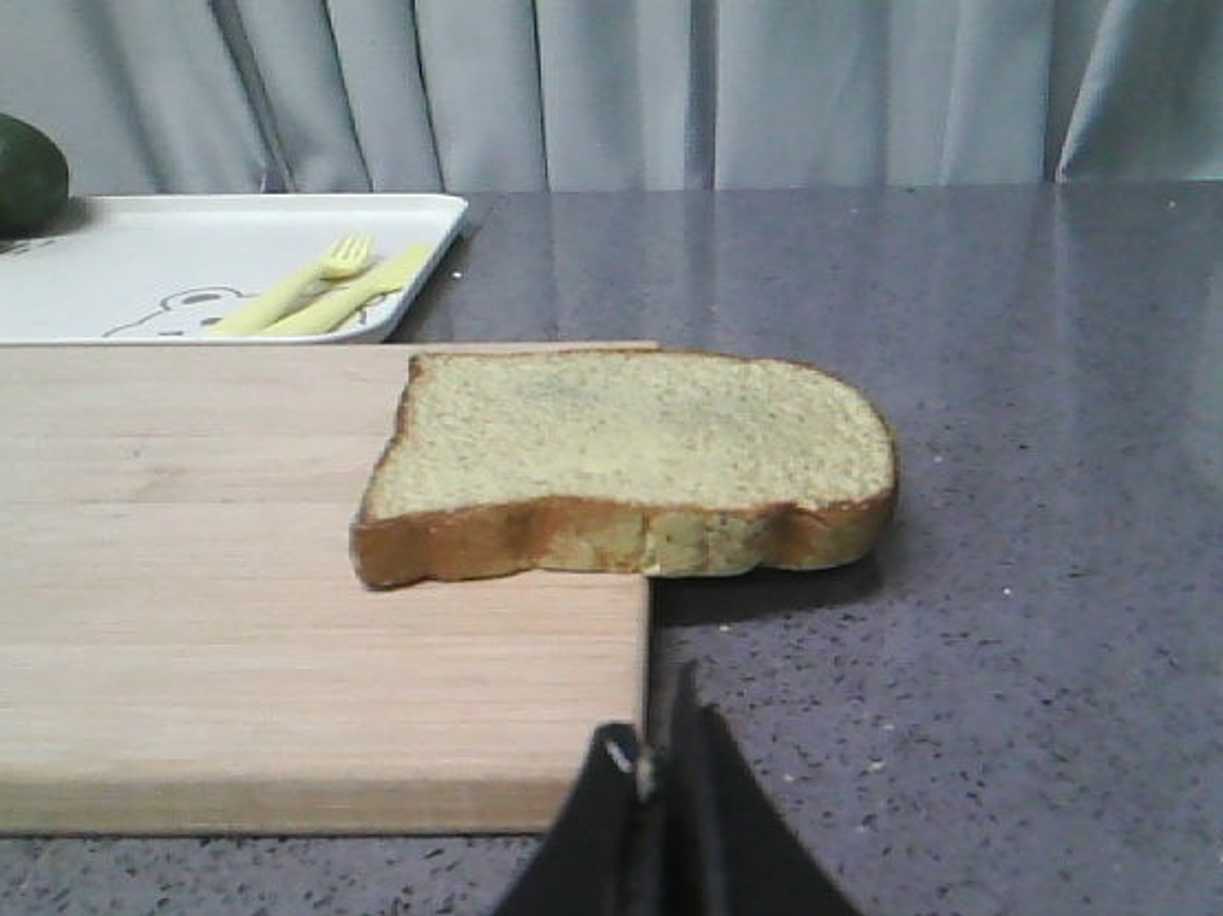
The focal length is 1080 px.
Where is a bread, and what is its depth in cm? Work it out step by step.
Position in the image: (634, 464)
Edges: (373, 471), (894, 453)
Size in the image = √((894 - 373)² + (471 - 453)²) = 521 px
True size ≈ 14.0 cm
Distance = focal length × true size / size in the image = 1080 × 14.0 / 521 = 29.0 cm
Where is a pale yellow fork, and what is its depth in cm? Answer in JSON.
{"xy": [296, 288], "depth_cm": 50.1}
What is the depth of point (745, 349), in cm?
45.7
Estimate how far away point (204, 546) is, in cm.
28.3
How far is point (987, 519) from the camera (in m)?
0.322
